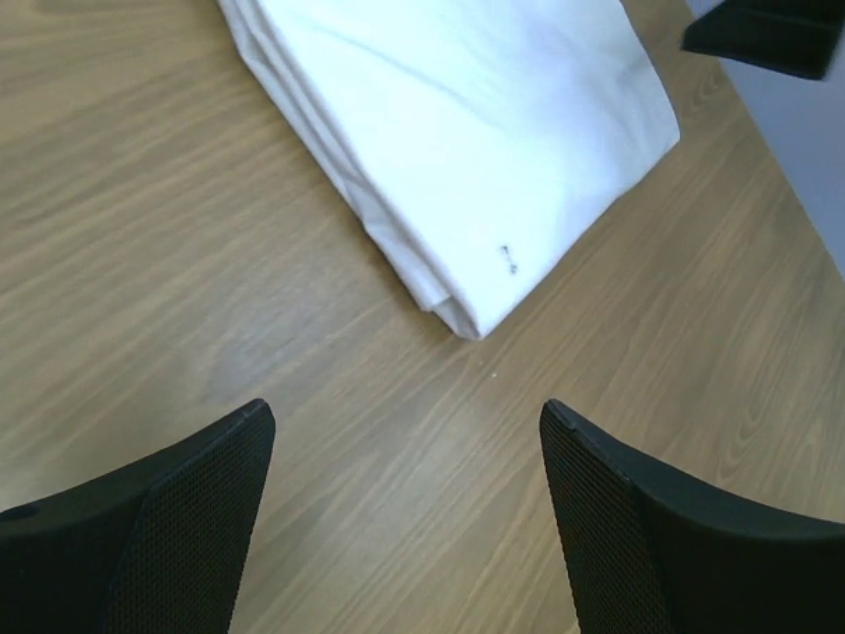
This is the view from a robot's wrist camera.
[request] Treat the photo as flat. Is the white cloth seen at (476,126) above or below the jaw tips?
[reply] above
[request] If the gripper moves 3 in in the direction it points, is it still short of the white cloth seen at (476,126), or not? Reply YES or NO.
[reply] YES
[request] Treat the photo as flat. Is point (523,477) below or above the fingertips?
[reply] below
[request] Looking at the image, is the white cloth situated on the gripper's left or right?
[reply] right
